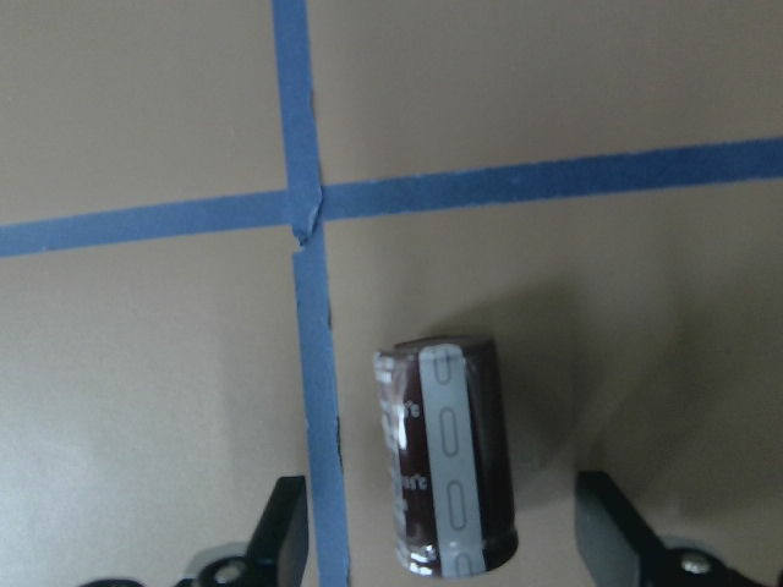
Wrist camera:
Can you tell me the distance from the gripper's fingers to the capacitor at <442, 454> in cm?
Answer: 4.2
